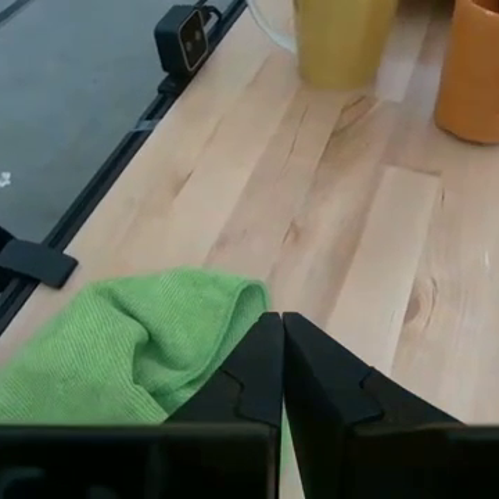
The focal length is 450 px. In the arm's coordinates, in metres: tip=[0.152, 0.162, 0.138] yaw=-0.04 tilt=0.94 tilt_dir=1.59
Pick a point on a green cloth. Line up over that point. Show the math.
Green cloth: pixel (110, 363)
Spot straight below the gripper: (286, 450)
Error right in the image ~ -0.089 m
Error up in the image ~ 0.035 m
Image right, in the arm's axes = (cos(yaw), sin(yaw)) = (cos(-0.04), sin(-0.04)) = (0.999, -0.040)
Image up, in the arm's axes = (-sin(yaw), cos(yaw)) = (0.040, 0.999)
Move = error right * image right + error up * image up = -0.089 * (0.999, -0.040) + 0.035 * (0.040, 0.999) = (-0.088, 0.039) m
New position = tip + move = (0.152, 0.162) + (-0.088, 0.039) = (0.064, 0.201) m
Distance to move = sqrt((-0.088)**2 + 0.039**2) = 0.096 m
Lined up to begin with (within 0.02 m)? 0.096 >= 0.02, so no
